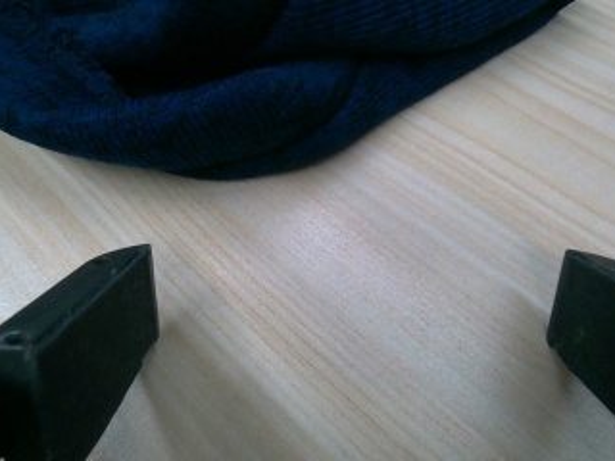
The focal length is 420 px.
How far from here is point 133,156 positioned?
0.367ft

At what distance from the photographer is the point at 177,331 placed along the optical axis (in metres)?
0.10

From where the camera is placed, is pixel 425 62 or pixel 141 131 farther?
pixel 425 62

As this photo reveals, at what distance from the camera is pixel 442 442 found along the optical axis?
92 mm

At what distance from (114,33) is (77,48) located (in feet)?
0.04

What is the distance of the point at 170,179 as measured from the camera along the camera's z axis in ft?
0.40

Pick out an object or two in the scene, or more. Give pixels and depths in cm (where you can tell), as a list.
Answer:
- dark blue knitted cap [193, 87]
- wooden table [442, 239]: 11.3 cm

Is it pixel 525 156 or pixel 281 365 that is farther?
pixel 525 156

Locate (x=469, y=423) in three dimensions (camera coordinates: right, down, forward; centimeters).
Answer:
(3.7, 4.3, 9.3)

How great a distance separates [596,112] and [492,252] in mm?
65

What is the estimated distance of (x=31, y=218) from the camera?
11.8cm

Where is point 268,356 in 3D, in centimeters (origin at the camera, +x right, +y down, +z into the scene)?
(-0.9, 3.0, 9.9)

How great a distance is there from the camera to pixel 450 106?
133mm

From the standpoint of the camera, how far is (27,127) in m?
0.11

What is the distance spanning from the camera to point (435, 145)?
0.13 metres

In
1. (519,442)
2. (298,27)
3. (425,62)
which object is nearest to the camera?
(519,442)

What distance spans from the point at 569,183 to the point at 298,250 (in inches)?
3.22

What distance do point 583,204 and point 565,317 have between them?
0.173 ft
